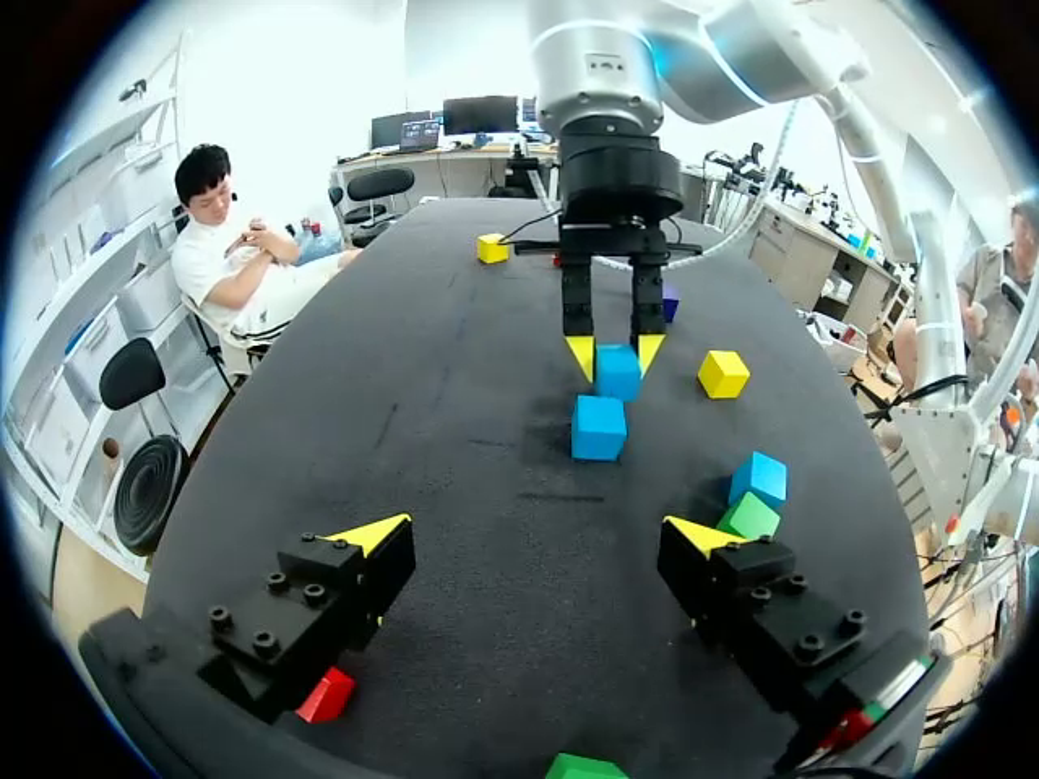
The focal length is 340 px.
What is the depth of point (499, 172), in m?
2.242
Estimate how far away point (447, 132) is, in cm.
213.4
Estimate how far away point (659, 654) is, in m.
0.134
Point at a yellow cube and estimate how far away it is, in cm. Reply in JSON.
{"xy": [723, 374], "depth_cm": 24.7}
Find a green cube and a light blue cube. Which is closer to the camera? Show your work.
Green cube: at (749, 518), depth ≈ 16.1 cm
Light blue cube: at (619, 374), depth ≈ 23.1 cm
Depths: 16.1 < 23.1
Closer: green cube
